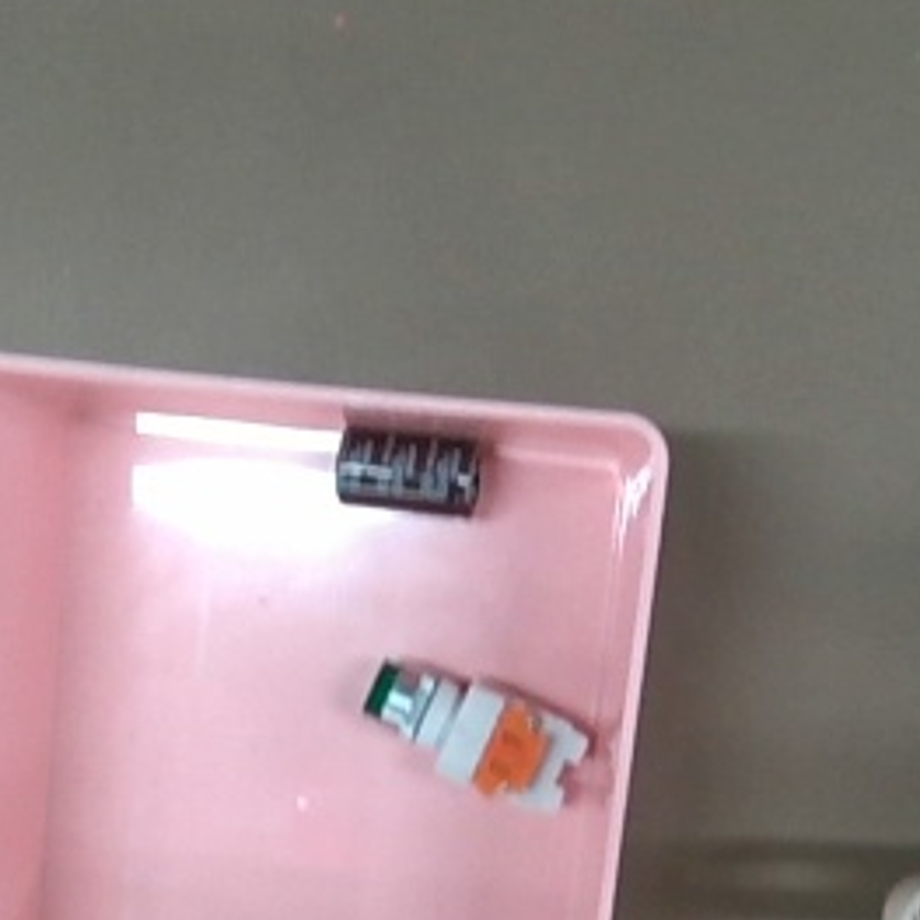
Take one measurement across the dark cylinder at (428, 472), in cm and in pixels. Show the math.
Actual span ~ 5.4 cm
Opposite edges: (336, 463), (479, 478)
Apparent span = sqrt((479 - 336)**2 + (478 - 463)**2) = 144 px
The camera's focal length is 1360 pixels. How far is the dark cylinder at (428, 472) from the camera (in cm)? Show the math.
Depth = focal length * actual span / apparent span = 1360 * 5.4 / 144 = 51.0 cm
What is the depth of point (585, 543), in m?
0.527
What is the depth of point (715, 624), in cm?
52.8
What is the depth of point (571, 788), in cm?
53.4
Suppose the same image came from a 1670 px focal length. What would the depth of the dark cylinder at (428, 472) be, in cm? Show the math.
Depth = focal length * actual span / apparent span = 1670 * 5.4 / 144 = 62.6 cm
